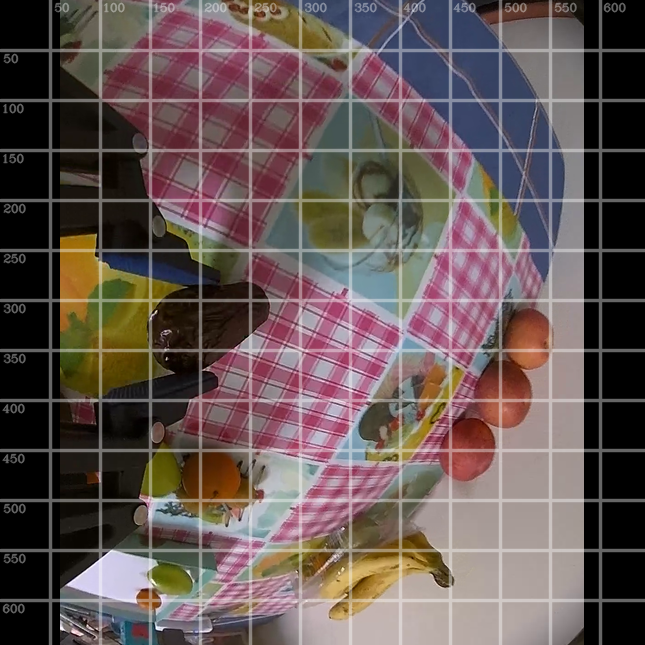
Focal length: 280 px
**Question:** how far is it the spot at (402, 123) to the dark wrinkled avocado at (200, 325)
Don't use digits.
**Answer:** One hundred eighty-three millimetres.

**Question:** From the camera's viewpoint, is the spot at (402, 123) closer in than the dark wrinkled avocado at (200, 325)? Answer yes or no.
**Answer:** No.

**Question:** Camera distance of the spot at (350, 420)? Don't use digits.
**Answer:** Two hundred ten millimetres.

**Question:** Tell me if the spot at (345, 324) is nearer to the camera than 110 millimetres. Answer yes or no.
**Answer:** No.

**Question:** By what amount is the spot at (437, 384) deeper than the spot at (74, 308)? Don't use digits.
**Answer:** One hundred forty millimetres.

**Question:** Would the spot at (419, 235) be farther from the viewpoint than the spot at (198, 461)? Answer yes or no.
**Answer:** Yes.

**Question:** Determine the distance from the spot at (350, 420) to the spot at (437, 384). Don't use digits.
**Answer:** Ninety-six millimetres.

